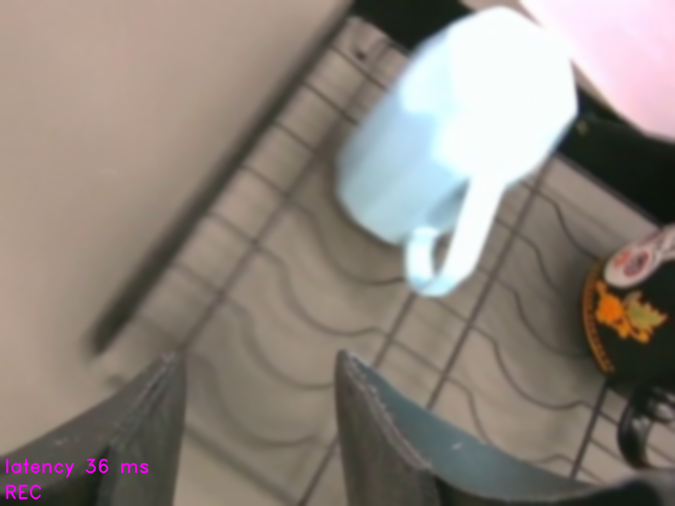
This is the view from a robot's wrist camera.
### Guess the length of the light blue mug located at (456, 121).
0.124 m.

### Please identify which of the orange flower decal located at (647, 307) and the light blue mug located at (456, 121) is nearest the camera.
The light blue mug.

